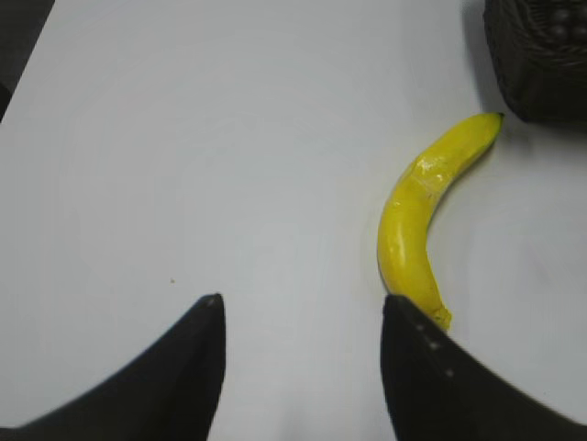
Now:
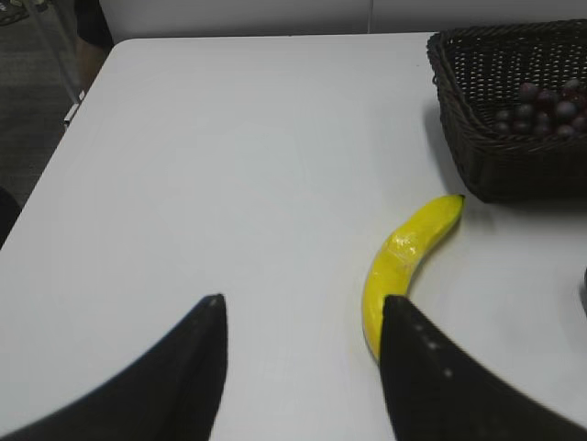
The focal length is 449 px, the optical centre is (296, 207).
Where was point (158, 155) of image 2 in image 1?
[156, 52]
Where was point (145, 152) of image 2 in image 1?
[142, 47]
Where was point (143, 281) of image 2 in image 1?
[145, 199]
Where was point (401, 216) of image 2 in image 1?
[428, 134]
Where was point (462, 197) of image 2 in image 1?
[501, 115]
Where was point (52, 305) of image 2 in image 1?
[50, 221]
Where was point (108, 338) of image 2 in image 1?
[111, 258]
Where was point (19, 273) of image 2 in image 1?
[13, 184]
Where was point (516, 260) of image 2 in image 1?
[553, 190]
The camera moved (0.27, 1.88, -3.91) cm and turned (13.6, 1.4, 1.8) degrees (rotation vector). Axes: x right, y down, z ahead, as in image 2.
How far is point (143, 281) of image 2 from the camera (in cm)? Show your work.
In image 1: (145, 199)
Lens distortion: small
Without the rotation = (145, 199) rotated by (-13.6, -1.4, -1.8) degrees = (130, 313)
Parallax in y = 313 - 281 = 32 px
Pixels from centre = 313 - 207 = 106 px
Depth = (focal length * move down - pixels from centre * move ahead) / parallax = (449 * 1.88 - 106 * (-3.91)) / 32 = (844.12 - (-414.46)) / 32 = 1258.58 / 32 = 39.3 cm
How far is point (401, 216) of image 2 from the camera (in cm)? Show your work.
In image 1: (428, 134)
Lens distortion: small
Without the rotation = (428, 134) rotated by (-13.6, -1.4, -1.8) degrees = (414, 238)
Parallax in y = 238 - 216 = 22 px
Pixels from centre = 238 - 207 = 31 px
Depth = (focal length * move down - pixels from centre * move ahead) / parallax = (449 * 1.88 - 31 * (-3.91)) / 22 = (844.12 - (-121.21)) / 22 = 965.33 / 22 = 43.9 cm
